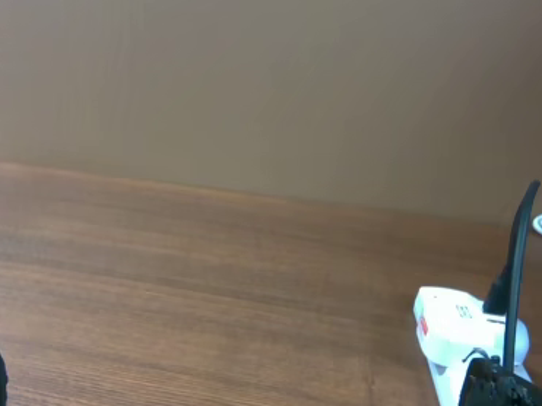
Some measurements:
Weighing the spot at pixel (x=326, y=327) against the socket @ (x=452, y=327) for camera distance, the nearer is the socket @ (x=452, y=327).
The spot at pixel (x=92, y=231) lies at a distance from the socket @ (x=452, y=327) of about 36.2 cm.
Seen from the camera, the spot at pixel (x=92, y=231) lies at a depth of 50.0 cm.
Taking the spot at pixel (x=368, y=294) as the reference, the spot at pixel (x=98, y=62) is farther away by 12.2 cm.
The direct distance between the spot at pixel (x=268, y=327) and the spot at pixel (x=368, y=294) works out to 11.3 cm.
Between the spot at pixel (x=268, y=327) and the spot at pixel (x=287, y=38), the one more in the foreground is the spot at pixel (x=268, y=327).
